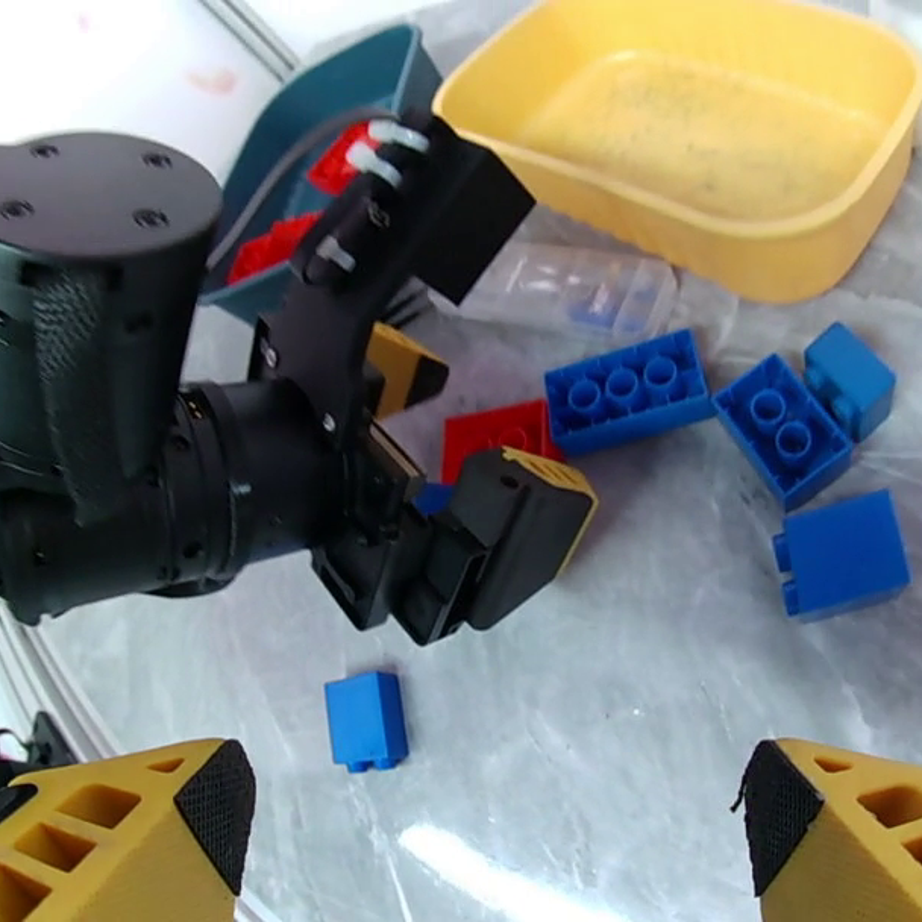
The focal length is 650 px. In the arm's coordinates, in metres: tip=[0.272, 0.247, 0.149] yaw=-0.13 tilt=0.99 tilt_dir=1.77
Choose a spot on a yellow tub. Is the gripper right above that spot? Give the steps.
Yellow tub: at (731, 135)
Where the gripper would land: (681, 751)
Gap right in the image ≈ 0.075 m
Gap up in the image ≈ 0.282 m
Image right, in the arm's axes = (cos(yaw), sin(yaw)) = (cos(-0.13), sin(-0.13)) = (0.992, -0.130)
Image up, in the arm's axes = (-sin(yaw), cos(yaw)) = (0.130, 0.992)
Move = gap right × image right + gap up × image up = 0.075 × (0.992, -0.130) + 0.282 × (0.130, 0.992) = (0.111, 0.270) m
Goal = tip + move = (0.272, 0.247) + (0.111, 0.270) = (0.383, 0.517) m
Distance to move = √(0.111² + 0.270²) = 0.292 m
Lined up (within 0.02 m)? 0.292 ≥ 0.02, so no
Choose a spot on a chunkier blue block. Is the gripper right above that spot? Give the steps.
Chunkier blue block: at (364, 705)
Where the gripper would land: (681, 751)
Gap right in the image ≈ -0.128 m
Gap up in the image ≈ 0.023 m
Image right, in the arm's axes = (cos(yaw), sin(yaw)) = (cos(-0.13), sin(-0.13)) = (0.992, -0.130)
Image up, in the arm's axes = (-sin(yaw), cos(yaw)) = (0.130, 0.992)
Move = gap right × image right + gap up × image up = -0.128 × (0.992, -0.130) + 0.023 × (0.130, 0.992) = (-0.124, 0.039) m
Goal = tip + move = (0.272, 0.247) + (-0.124, 0.039) = (0.148, 0.286) m
Distance to move = √((-0.124)² + 0.039²) = 0.130 m
Lined up (within 0.02 m)? 0.130 ≥ 0.02, so no
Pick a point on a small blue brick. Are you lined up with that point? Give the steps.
Small blue brick: at (637, 392)
Where the gripper would land: (681, 751)
Gap right in the image ≈ 0.001 m
Gap up in the image ≈ 0.134 m
Image right, in the arm's axes = (cos(yaw), sin(yaw)) = (cos(-0.13), sin(-0.13)) = (0.992, -0.130)
Image up, in the arm's axes = (-sin(yaw), cos(yaw)) = (0.130, 0.992)
Move = gap right × image right + gap up × image up = 0.001 × (0.992, -0.130) + 0.134 × (0.130, 0.992) = (0.018, 0.133) m
Goal = tip + move = (0.272, 0.247) + (0.018, 0.133) = (0.290, 0.380) m
Distance to move = √(0.018² + 0.133²) = 0.134 m
Lined up (within 0.02 m)? 0.134 ≥ 0.02, so no
